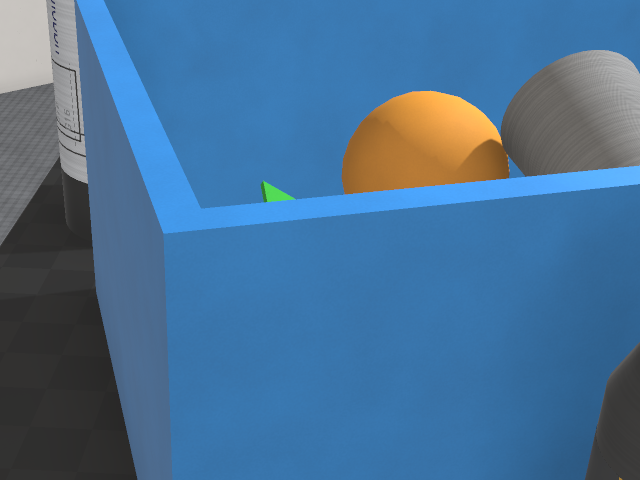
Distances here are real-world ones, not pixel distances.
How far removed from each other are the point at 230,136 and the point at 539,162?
0.18m

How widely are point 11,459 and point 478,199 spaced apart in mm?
255

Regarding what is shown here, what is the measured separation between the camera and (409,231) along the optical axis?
0.28 metres

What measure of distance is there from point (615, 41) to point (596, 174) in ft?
0.96

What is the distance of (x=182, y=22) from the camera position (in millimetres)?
482

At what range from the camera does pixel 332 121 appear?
0.53 meters

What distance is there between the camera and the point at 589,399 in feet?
1.10

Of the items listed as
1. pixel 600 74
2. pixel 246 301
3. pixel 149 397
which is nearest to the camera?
pixel 246 301

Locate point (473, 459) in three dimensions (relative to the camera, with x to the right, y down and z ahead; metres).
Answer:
(0.052, 0.075, 0.330)

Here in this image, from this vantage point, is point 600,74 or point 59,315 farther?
point 59,315

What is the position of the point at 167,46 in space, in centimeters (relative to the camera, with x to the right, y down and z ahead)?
(-7.7, -9.7, 48.5)

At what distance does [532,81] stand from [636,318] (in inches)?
5.39

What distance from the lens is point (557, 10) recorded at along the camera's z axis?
54.4 centimetres

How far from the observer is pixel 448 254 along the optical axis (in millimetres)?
286

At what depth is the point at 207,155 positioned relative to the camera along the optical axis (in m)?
0.52

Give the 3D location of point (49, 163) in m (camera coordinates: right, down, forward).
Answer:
(-0.731, -0.207, 2.614)

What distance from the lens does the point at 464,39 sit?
535mm

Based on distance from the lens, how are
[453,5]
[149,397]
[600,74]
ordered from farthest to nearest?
[453,5], [600,74], [149,397]

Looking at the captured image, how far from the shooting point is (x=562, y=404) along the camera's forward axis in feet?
1.09

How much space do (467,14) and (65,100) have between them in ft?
0.78

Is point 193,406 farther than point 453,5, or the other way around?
point 453,5

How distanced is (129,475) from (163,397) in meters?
0.14

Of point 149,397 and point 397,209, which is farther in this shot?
point 149,397
